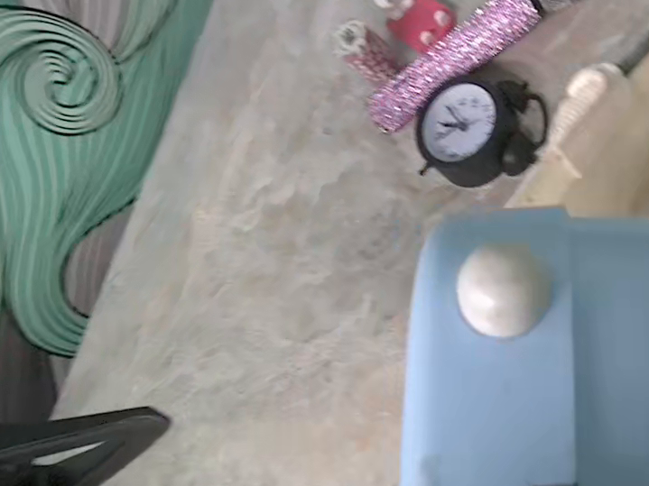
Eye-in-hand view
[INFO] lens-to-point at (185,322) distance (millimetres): 719
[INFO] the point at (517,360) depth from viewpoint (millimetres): 73
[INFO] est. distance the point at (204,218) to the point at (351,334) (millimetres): 244
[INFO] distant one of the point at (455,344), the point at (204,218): point at (204,218)
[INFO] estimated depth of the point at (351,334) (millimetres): 581
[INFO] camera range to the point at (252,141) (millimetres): 738
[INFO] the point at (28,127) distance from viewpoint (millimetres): 806
